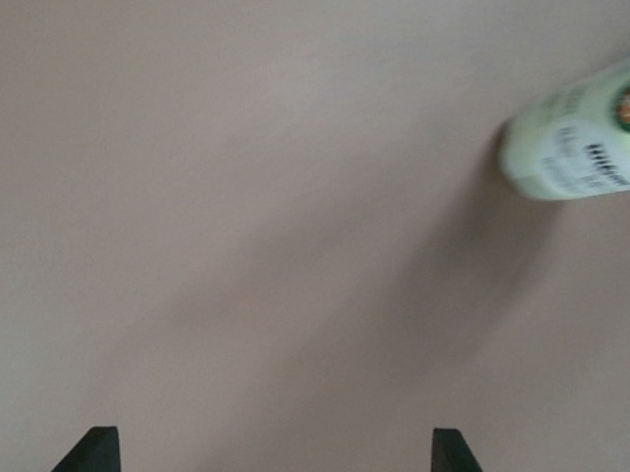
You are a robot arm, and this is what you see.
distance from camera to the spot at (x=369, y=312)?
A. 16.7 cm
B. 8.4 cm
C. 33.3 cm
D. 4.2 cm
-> C
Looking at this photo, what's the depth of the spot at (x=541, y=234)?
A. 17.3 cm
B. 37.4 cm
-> B
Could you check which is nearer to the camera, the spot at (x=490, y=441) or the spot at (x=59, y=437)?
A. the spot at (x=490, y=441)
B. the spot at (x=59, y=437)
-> B
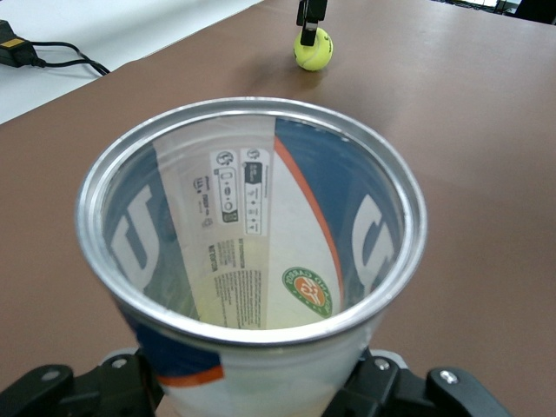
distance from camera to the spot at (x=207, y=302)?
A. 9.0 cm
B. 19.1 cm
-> B
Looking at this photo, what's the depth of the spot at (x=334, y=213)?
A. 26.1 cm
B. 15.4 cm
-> B
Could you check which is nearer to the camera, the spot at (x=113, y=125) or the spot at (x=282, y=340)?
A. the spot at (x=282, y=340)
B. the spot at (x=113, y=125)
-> A
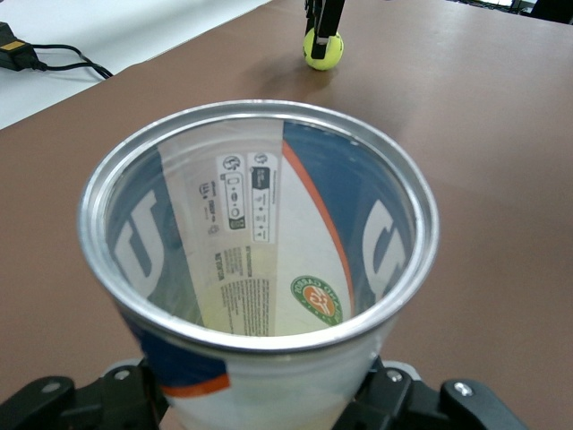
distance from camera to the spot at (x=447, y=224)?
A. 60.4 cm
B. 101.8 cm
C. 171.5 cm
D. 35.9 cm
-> D
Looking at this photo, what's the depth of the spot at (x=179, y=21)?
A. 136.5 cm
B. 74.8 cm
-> B
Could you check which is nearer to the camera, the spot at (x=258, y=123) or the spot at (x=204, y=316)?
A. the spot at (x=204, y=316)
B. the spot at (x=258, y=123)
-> B
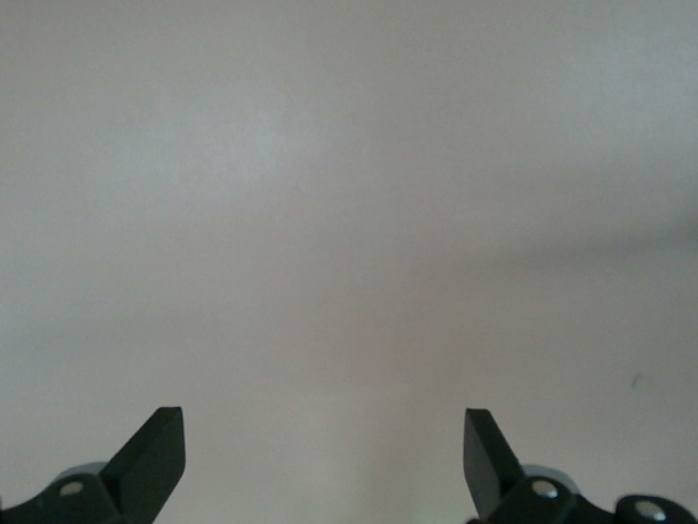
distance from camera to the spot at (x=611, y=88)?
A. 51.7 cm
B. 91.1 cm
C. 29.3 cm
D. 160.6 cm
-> A
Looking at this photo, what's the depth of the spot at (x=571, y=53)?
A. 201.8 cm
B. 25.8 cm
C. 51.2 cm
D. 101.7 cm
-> C
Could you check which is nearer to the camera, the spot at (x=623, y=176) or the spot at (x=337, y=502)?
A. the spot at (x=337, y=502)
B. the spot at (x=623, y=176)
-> B
